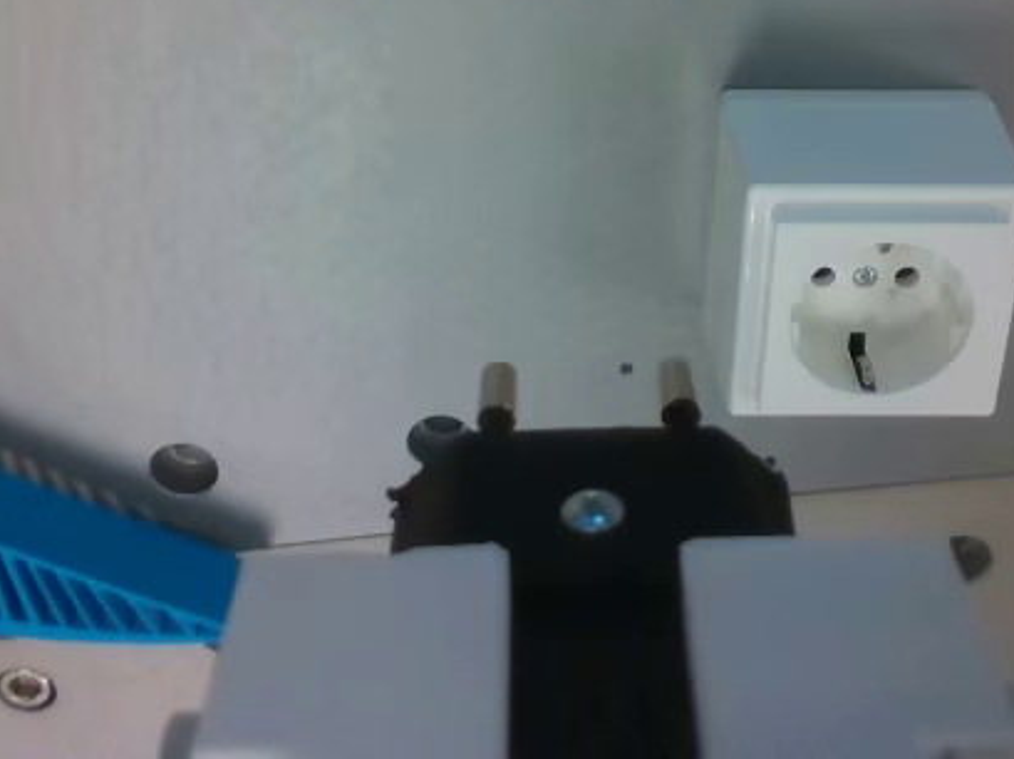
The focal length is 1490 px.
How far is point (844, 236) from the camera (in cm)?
31.8
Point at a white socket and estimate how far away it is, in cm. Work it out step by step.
Pixel: (868, 212)
Edge pixels: (868, 93), (868, 412)
Size in the image = 412 - 93 = 319 px
True size ~ 7.4 cm
Distance = focal length * true size / size in the image = 1490 * 7.4 / 319 = 34.6 cm
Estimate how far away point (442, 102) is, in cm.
35.6
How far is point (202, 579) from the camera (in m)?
0.402
